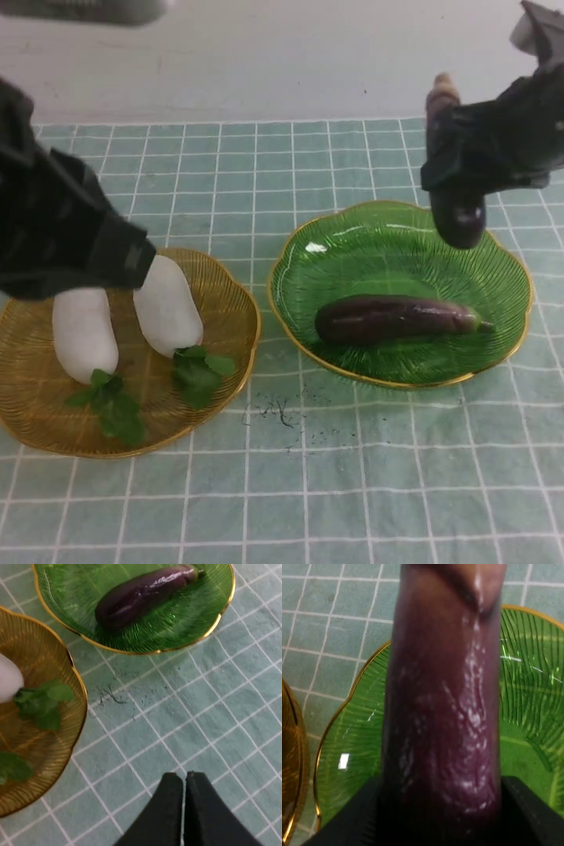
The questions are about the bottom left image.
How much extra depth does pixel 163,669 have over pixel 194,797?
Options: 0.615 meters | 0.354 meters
0.354 meters
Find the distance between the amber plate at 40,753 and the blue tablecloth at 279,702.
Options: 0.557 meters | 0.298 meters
0.298 meters
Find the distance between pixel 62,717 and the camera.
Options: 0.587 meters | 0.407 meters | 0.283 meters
0.407 meters
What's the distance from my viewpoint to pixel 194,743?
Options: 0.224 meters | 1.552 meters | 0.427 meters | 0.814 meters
0.427 meters
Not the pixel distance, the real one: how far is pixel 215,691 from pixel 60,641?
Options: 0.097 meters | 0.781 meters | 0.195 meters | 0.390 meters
0.195 meters
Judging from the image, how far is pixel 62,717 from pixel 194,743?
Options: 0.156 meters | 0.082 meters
0.156 meters
